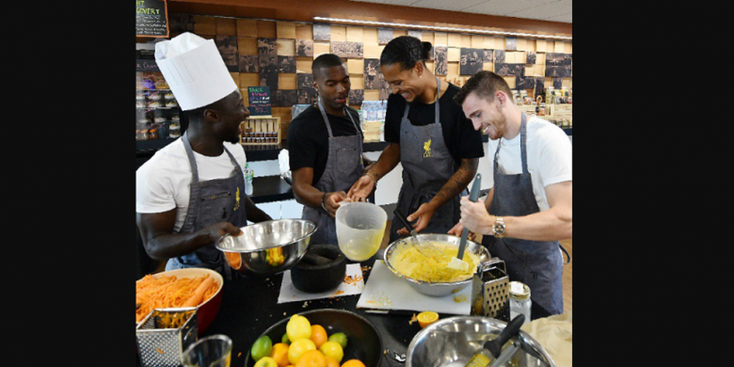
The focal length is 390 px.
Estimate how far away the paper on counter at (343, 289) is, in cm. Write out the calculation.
Edge pixels: (280, 287), (363, 278)
Actual span ≈ 33.8 cm
Apparent span = √((363 - 280)² + (287 - 278)²) = 83 px
Depth = focal length · actual span / apparent span = 390 · 33.8 / 83 = 158.8 cm
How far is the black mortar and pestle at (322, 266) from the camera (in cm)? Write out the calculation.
Edge pixels: (289, 270), (346, 270)
Actual span ≈ 21.9 cm
Apparent span = 346 - 289 = 57 px
Depth = focal length · actual span / apparent span = 390 · 21.9 / 57 = 149.8 cm
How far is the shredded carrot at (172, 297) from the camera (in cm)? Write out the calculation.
Edge pixels: (135, 309), (220, 285)
Actual span ≈ 30.6 cm
Apparent span = √((220 - 135)² + (309 - 285)²) = 88 px
Depth = focal length · actual span / apparent span = 390 · 30.6 / 88 = 135.6 cm
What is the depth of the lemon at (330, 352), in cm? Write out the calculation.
Edge pixels: (320, 346), (343, 355)
Actual span ≈ 7.2 cm
Apparent span = √((343 - 320)² + (355 - 346)²) = 25 px
Depth = focal length · actual span / apparent span = 390 · 7.2 / 25 = 112.3 cm
